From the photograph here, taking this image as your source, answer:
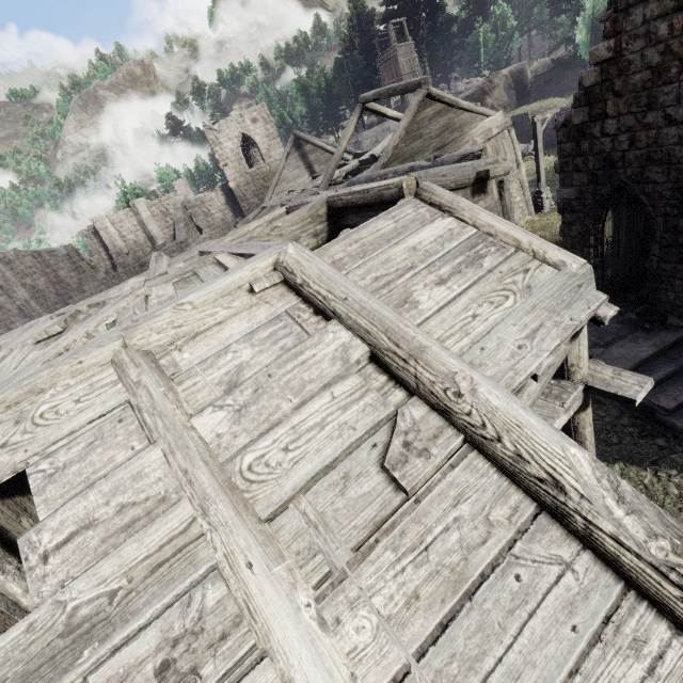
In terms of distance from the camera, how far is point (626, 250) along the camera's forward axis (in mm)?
10969

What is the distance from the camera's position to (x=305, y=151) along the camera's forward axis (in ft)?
84.7

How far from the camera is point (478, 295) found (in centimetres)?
393

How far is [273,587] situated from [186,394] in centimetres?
188

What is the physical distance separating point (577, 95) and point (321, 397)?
11.3 meters

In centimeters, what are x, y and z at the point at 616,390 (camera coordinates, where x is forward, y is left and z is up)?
(448, -361, -64)

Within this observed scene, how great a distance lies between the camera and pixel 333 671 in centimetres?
204

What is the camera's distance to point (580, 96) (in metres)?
9.05

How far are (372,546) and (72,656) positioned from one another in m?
2.09

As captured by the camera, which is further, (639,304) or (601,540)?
(639,304)

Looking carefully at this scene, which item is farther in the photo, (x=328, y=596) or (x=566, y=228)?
(x=566, y=228)

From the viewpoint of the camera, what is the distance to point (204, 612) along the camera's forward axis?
2.34m

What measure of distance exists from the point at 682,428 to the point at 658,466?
43.6 inches

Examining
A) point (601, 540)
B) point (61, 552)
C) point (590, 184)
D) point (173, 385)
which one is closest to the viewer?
point (601, 540)

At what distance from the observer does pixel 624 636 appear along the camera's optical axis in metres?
2.11

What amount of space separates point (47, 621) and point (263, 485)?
1639 millimetres

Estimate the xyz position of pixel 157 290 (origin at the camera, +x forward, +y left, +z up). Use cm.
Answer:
(539, 291, 80)

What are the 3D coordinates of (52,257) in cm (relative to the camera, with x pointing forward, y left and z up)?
(2853, 2412, 700)

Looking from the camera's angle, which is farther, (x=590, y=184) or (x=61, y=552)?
(x=590, y=184)

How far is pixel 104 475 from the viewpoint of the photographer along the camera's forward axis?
288 cm

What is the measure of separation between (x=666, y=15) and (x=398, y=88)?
9553 millimetres

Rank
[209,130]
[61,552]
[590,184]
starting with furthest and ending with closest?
[209,130], [590,184], [61,552]

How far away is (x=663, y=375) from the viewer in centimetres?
888
